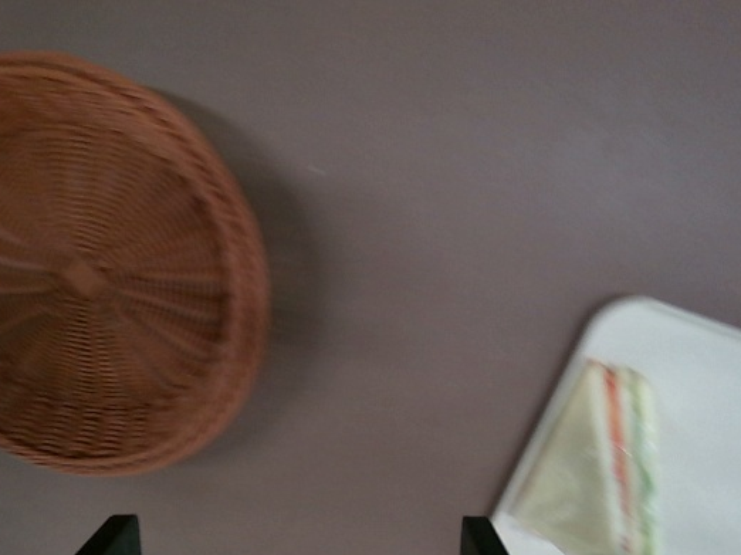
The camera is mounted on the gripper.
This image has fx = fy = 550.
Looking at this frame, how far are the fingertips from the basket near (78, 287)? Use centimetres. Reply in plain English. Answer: The basket near (78, 287) lies roughly 33.0 cm from the fingertips.
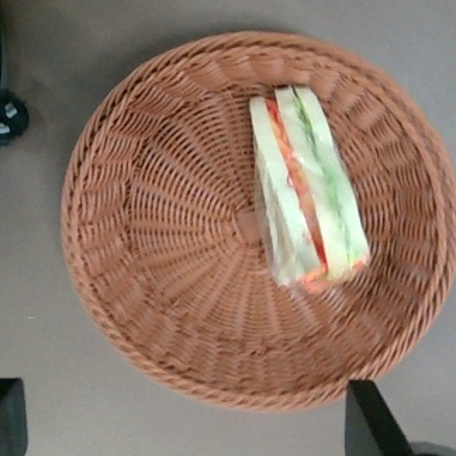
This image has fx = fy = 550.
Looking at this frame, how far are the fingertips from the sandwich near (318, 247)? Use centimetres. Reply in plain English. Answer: The sandwich near (318, 247) lies roughly 17.6 cm from the fingertips.
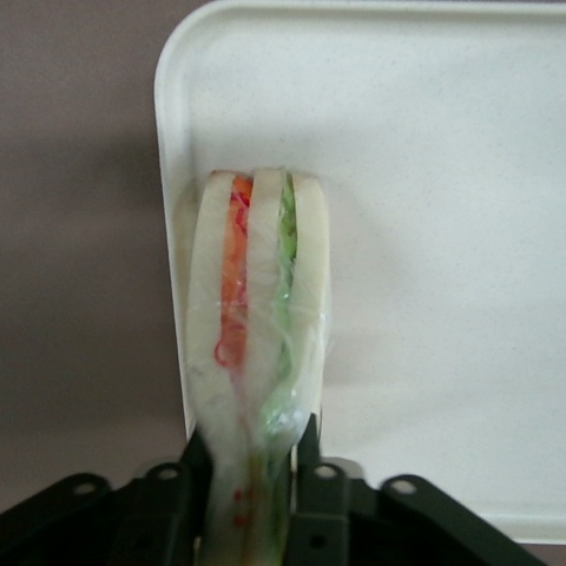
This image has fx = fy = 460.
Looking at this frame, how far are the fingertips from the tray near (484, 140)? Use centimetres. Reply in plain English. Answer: The tray near (484, 140) lies roughly 14.7 cm from the fingertips.
